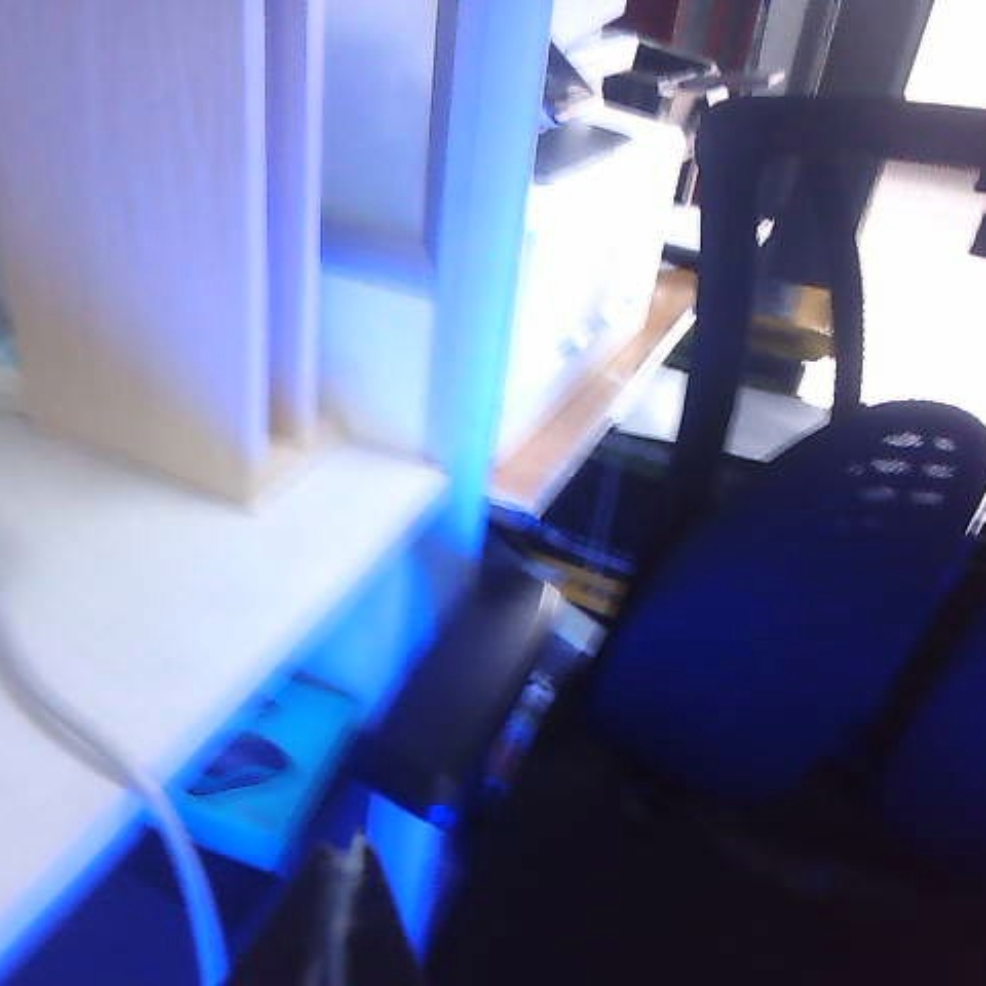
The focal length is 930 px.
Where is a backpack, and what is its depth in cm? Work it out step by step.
Pixel: (793, 594)
Opposite edges: (835, 99), (835, 763)
Apparent span = 763 - 99 = 664 px
Real span ≈ 56.5 cm
Depth = focal length * real span / apparent span = 930 * 56.5 / 664 = 79.1 cm
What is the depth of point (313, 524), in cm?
61.3
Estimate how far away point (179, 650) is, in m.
0.502
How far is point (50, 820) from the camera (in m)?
0.407
